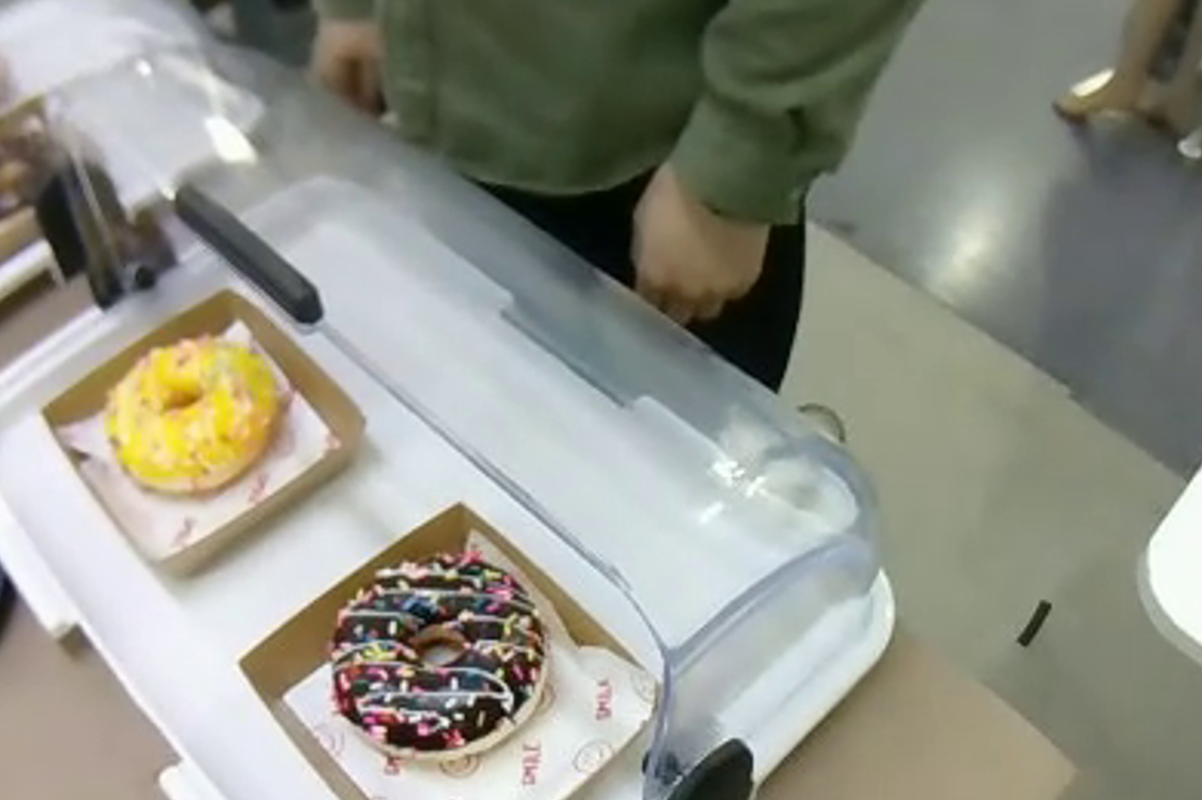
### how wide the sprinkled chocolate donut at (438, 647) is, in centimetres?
Looks like 9.1 centimetres.

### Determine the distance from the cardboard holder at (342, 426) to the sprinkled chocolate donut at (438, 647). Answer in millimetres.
Best guess: 161 millimetres.

